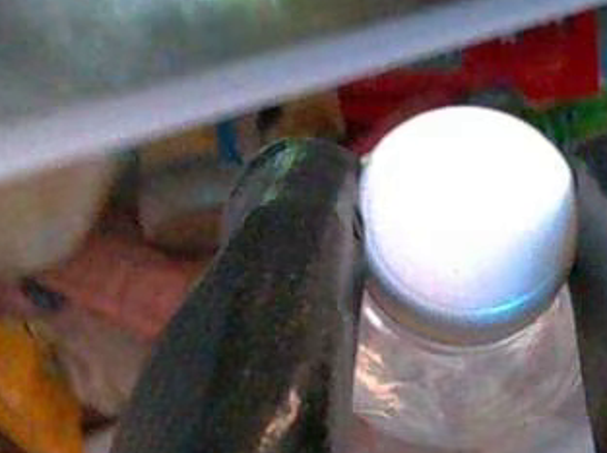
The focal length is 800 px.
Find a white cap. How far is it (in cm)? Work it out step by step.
Position in the image: (466, 190)
Opposite edges: (462, 107), (474, 342)
Apparent span = sqrt((474 - 462)^2 + (342 - 107)^2) = 235 px
True span ≈ 2.8 cm
Depth = focal length * true span / apparent span = 800 * 2.8 / 235 = 9.5 cm
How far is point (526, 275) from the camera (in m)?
0.088
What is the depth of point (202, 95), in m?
0.378
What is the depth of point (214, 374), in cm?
6.0
